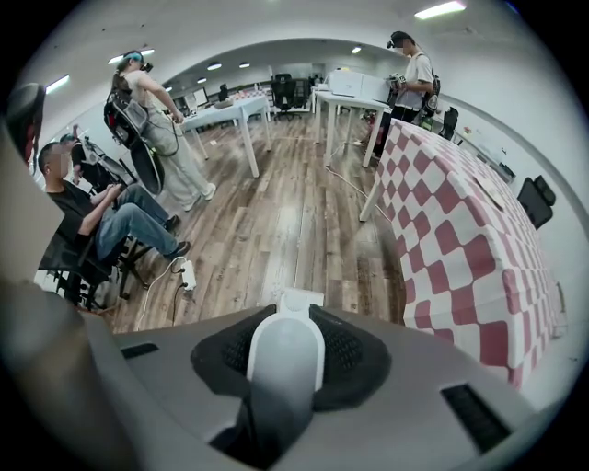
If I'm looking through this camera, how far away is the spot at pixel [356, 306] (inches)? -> It's roughly 29.1 in from the lens.
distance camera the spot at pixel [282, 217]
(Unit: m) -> Close to 1.113 m.
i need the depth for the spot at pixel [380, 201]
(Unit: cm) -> About 118.0 cm.
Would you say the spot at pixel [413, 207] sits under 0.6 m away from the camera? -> Yes
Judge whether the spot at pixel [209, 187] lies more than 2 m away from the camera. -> No
